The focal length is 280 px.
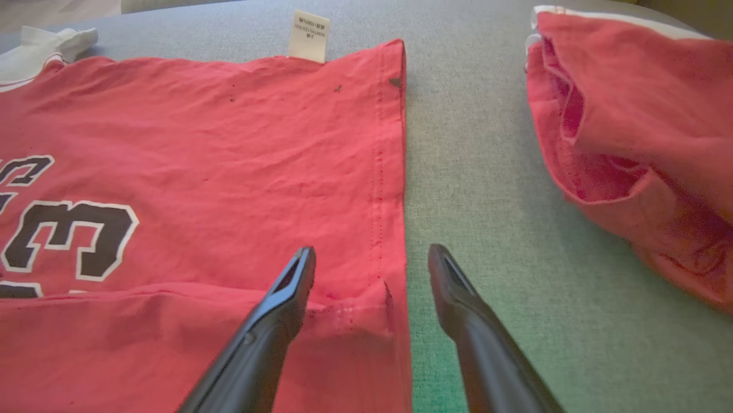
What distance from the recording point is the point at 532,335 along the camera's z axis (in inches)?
4.96

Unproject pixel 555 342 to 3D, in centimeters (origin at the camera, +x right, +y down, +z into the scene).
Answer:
(8.5, 5.0, 12.4)

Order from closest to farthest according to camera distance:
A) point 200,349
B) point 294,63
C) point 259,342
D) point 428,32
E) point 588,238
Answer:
point 259,342 → point 200,349 → point 588,238 → point 294,63 → point 428,32

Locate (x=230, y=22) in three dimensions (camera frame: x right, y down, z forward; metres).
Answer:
(-0.128, -0.194, 0.257)

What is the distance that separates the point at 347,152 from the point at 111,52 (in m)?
0.249

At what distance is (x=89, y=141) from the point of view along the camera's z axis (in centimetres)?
17.6

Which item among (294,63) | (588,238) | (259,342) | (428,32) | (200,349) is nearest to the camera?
(259,342)

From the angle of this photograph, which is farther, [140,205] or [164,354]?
[140,205]

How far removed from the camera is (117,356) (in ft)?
0.389

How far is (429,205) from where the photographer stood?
0.501 feet

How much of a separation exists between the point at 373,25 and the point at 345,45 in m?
0.043

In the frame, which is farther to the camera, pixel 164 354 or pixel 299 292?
pixel 164 354

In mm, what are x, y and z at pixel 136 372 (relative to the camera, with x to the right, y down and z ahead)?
(-98, 61, 116)

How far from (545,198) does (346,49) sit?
0.184 m

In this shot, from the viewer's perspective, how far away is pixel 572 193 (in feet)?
0.385

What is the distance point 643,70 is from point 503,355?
0.174 meters

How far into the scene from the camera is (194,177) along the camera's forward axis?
16.3 centimetres

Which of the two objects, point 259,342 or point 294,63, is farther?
point 294,63

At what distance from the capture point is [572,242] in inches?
5.55

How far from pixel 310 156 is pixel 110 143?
0.435ft

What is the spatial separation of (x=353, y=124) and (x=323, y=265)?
95 millimetres

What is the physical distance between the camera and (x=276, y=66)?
199 mm

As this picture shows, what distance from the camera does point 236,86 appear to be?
7.65 inches
